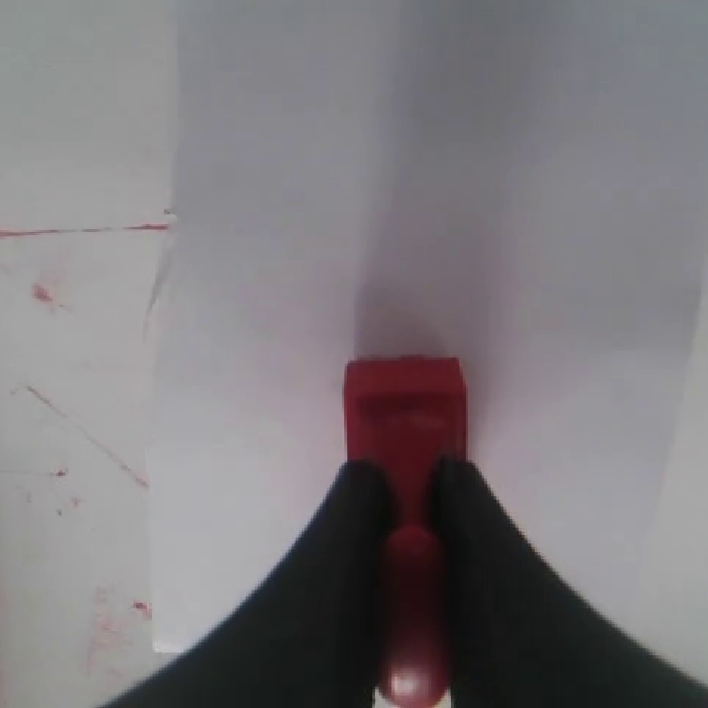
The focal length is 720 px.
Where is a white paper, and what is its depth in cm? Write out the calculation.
Position in the image: (469, 180)
Edge pixels: (171, 304), (688, 344)
Size in the image = √((688 − 171)² + (344 − 304)²) = 519 px
Actual size ≈ 10.7 cm
Depth = focal length × actual size ÷ size in the image = 720 × 10.7 ÷ 519 = 14.8 cm
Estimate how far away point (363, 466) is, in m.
0.11
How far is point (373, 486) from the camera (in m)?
0.10
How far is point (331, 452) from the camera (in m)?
0.16
